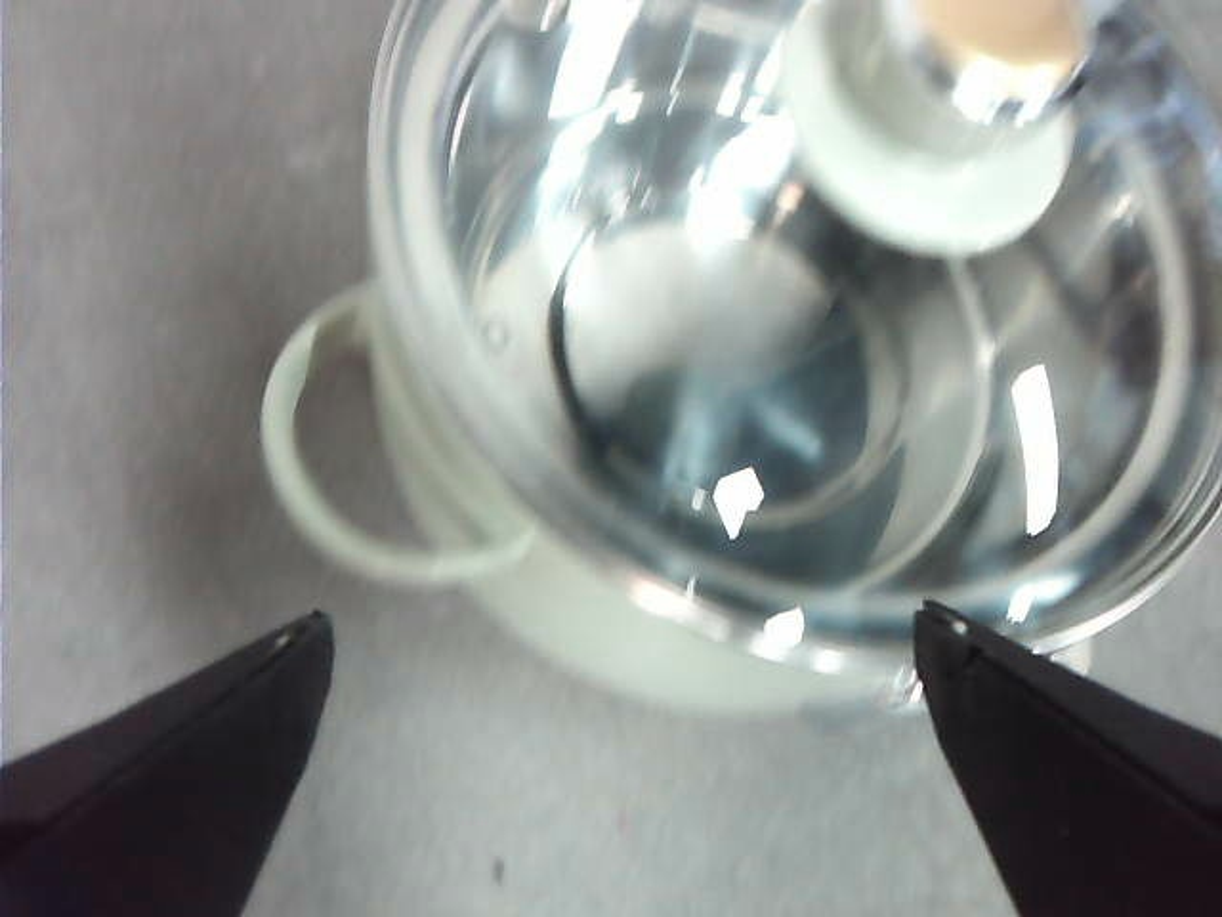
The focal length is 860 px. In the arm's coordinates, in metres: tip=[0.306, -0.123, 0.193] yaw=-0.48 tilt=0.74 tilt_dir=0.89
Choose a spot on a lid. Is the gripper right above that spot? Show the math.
Lid: at (808, 405)
Spot straight below the gripper: (532, 724)
Error right in the image ≈ 0.106 m
Error up in the image ≈ 0.123 m
Image right, in the arm's axes = (cos(yaw), sin(yaw)) = (cos(-0.48), sin(-0.48)) = (0.887, -0.462)
Image up, in the arm's axes = (-sin(yaw), cos(yaw)) = (0.462, 0.887)
Move = error right × image right + error up × image up = 0.106 × (0.887, -0.462) + 0.123 × (0.462, 0.887) = (0.151, 0.060) m
Goal = tip + move = (0.306, -0.123) + (0.151, 0.060) = (0.457, -0.063) m
Length of the move = √(0.151² + 0.060²) = 0.162 m
Lined up (within 0.02 m)? 0.162 ≥ 0.02, so no
